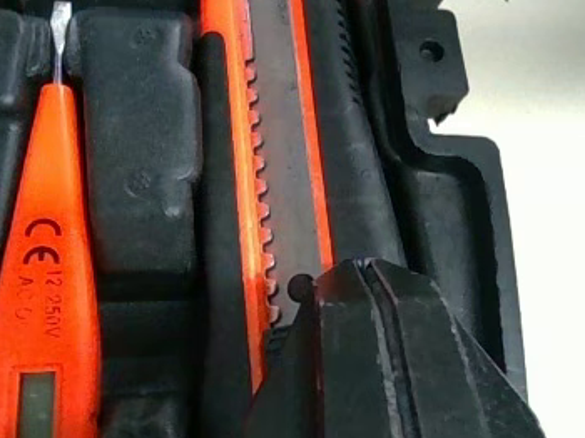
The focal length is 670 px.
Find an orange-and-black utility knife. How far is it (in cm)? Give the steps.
Position in the image: (295, 193)
Endpoints: (204, 238), (398, 238)
Apparent size = 398 − 204 = 194 px
Actual size ≈ 3.4 cm
Depth = focal length × actual size ÷ apparent size = 670 × 3.4 ÷ 194 = 11.7 cm
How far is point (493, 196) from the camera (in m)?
0.12
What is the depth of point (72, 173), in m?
0.11
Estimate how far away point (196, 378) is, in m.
0.11
